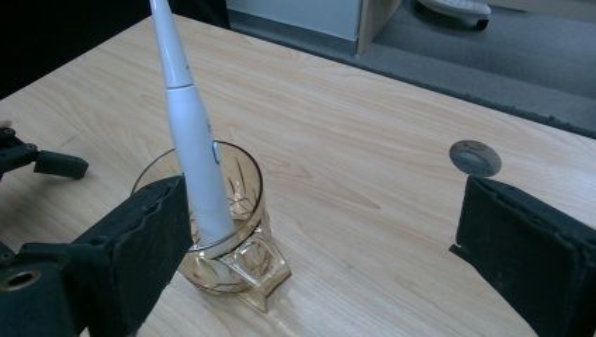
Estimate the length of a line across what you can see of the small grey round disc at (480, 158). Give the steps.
True size: about 5.0 cm
Edges: (450, 158), (499, 158)
Size in pixels = 499 - 450 = 49 px
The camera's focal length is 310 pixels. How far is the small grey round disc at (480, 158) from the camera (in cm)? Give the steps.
Distance from the camera = focal length * true size / size in pixels = 310 * 5.0 / 49 = 31.6 cm
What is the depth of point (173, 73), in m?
0.164
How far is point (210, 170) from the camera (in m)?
0.184
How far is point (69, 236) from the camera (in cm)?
27.2
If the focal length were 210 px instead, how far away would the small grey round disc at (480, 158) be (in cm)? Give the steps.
Distance from the camera = focal length * true size / size in pixels = 210 * 5.0 / 49 = 21.4 cm
